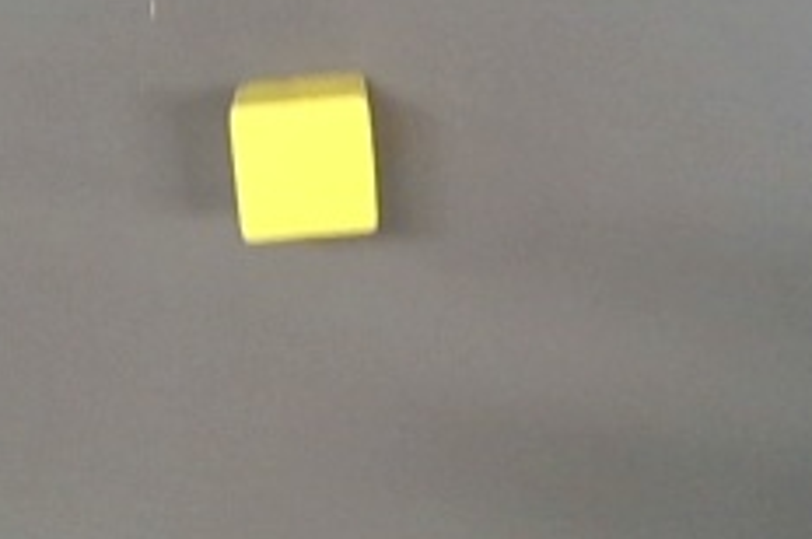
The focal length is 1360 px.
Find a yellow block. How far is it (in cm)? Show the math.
Location: (306, 183)
Edge pixels: (237, 164), (373, 152)
Size in pixels = sqrt((373 - 237)^2 + (164 - 152)^2) = 137 px
True size ≈ 4.8 cm
Depth = focal length * true size / size in pixels = 1360 * 4.8 / 137 = 47.6 cm
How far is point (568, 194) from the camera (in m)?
0.526
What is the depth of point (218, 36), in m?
0.523
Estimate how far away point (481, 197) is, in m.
0.530
